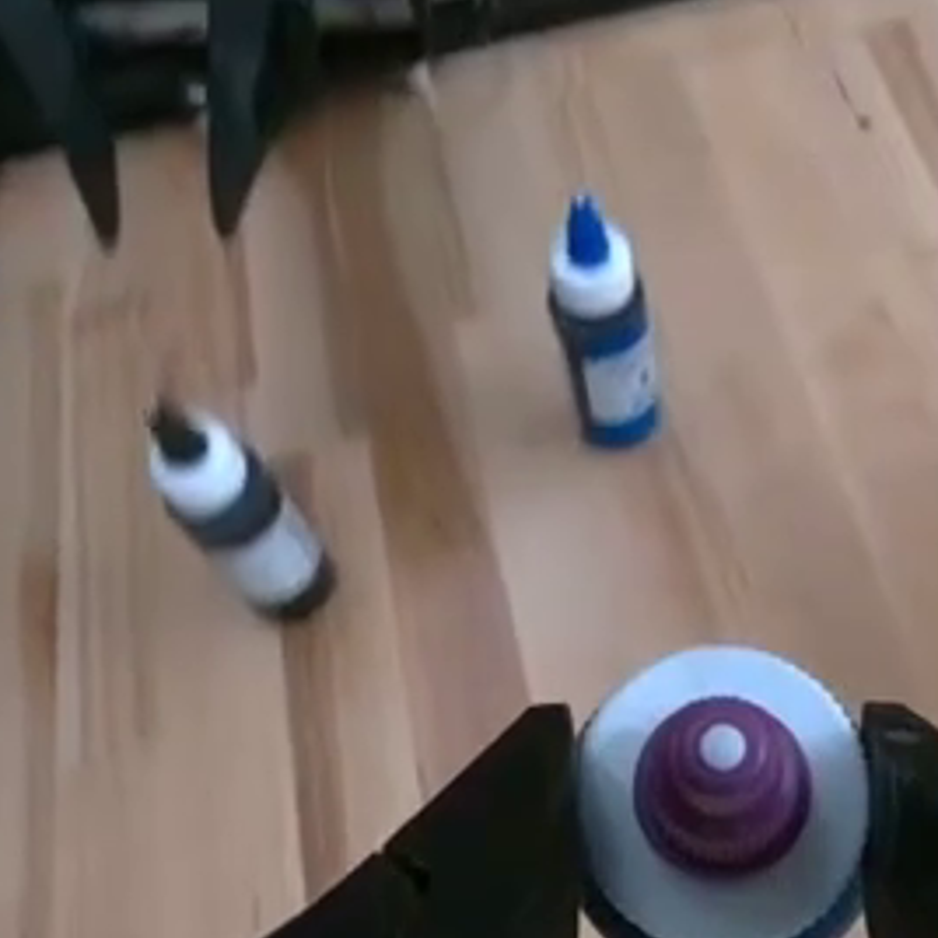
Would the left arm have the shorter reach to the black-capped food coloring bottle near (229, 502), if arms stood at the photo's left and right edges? Yes
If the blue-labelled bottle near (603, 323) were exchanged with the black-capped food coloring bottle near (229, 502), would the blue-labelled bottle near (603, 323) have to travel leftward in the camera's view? Yes
